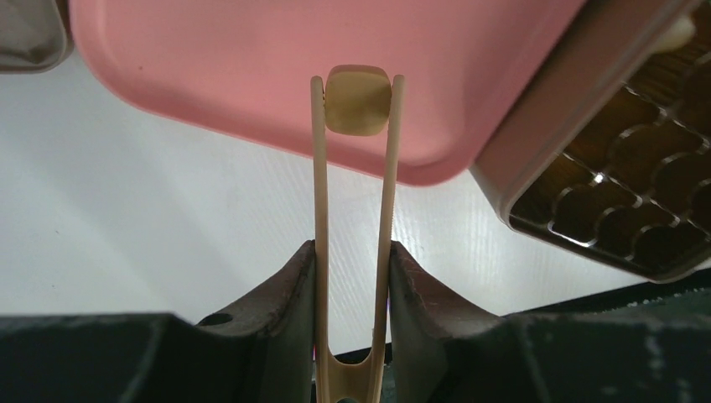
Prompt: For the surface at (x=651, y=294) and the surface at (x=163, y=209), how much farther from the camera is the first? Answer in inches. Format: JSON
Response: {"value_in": 5.7}

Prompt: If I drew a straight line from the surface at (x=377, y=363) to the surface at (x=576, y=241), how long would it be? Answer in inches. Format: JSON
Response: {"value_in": 6.9}

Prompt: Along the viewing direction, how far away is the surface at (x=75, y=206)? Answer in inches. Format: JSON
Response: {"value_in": 9.1}

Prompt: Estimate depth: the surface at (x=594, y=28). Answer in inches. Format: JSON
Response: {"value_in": 6.9}

